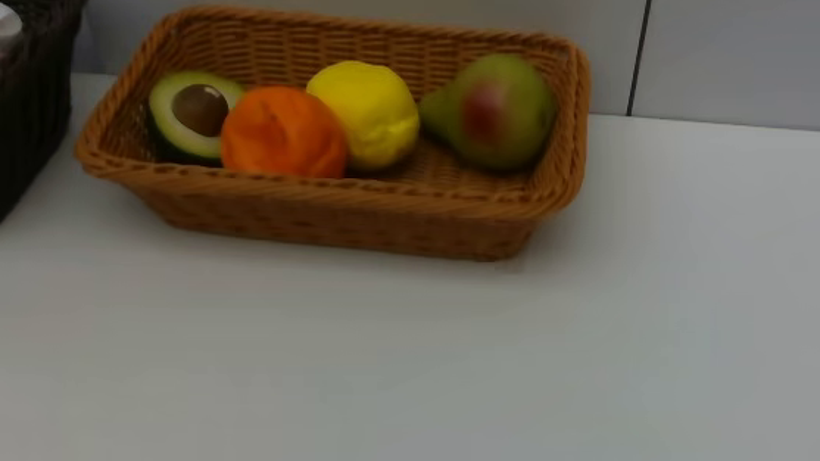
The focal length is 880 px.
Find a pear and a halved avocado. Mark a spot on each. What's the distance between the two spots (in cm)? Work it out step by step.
Pear: pixel (495, 114), depth ≈ 54.3 cm
Halved avocado: pixel (192, 103), depth ≈ 53.9 cm
Difference across the image ≈ 18.3 cm
Depth difference = 54.3 - 53.9 = 0.4 cm
Straight-line distance = sqrt(difference across the image^2 + depth difference^2) = sqrt(18.3^2 + 0.4^2) = 18.3 cm
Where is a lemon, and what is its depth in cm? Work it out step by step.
Position in the image: (371, 100)
Edges: (342, 62), (399, 160)
Apparent size = sqrt((399 - 342)^2 + (160 - 62)^2) = 113 px
Real size ≈ 6.9 cm
Depth = focal length * real size / apparent size = 880 * 6.9 / 113 = 53.7 cm
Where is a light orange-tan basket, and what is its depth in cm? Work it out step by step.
Position in the image: (436, 206)
Edges: (93, 112), (584, 153)
Apparent size = sqrt((584 - 93)^2 + (153 - 112)^2) = 493 px
Real size ≈ 28.6 cm
Depth = focal length * real size / apparent size = 880 * 28.6 / 493 = 51.1 cm
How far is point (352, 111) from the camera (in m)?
0.545
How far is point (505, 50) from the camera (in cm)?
59.6
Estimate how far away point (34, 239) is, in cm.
54.2
